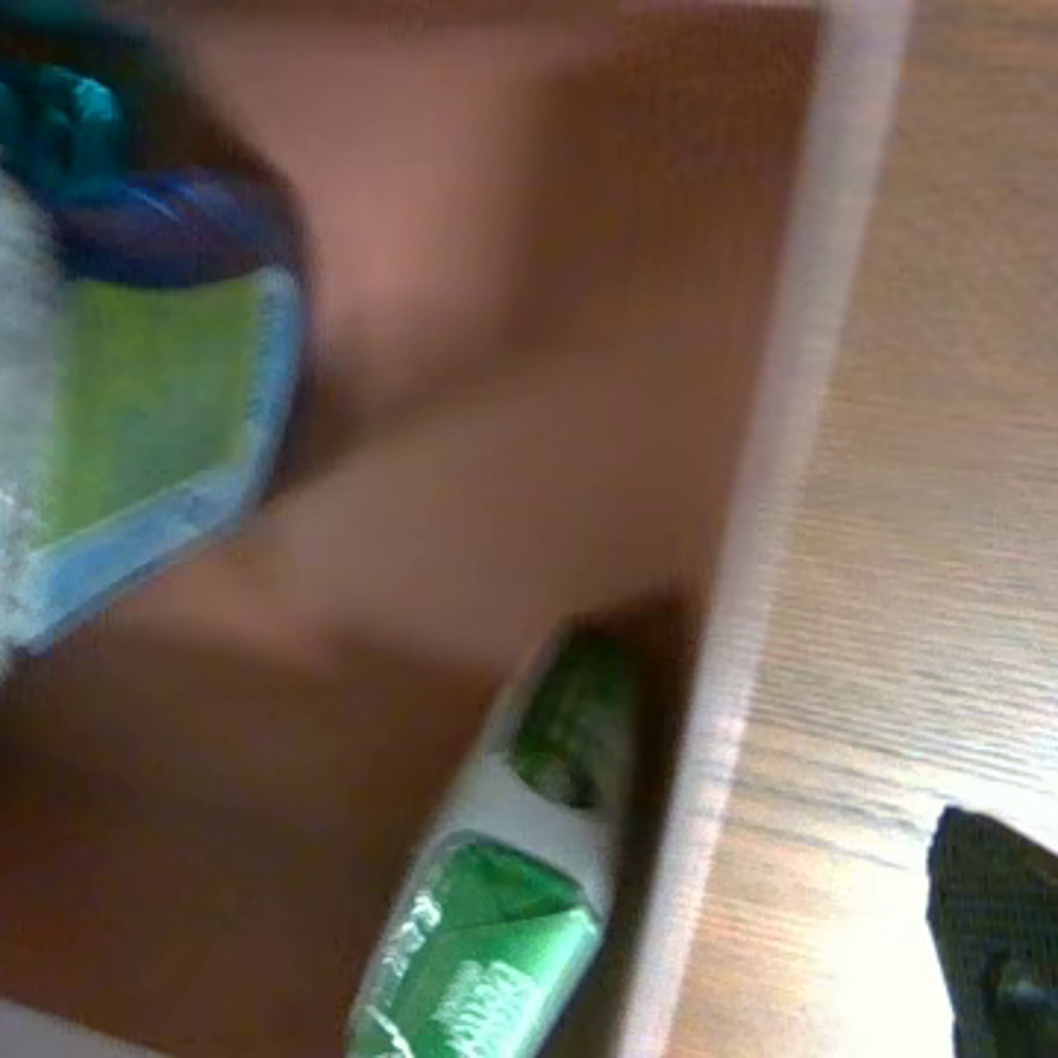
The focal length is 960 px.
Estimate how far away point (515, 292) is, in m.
0.201
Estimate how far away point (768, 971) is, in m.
0.232
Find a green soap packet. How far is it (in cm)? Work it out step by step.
Position in the image: (498, 921)
Endpoints: (436, 827), (609, 901)
Size in the image = sqrt((609 - 436)^2 + (901 - 827)^2) = 188 px
True size ≈ 2.9 cm
Depth = focal length * true size / size in the image = 960 * 2.9 / 188 = 14.8 cm
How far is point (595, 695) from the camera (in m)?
0.190
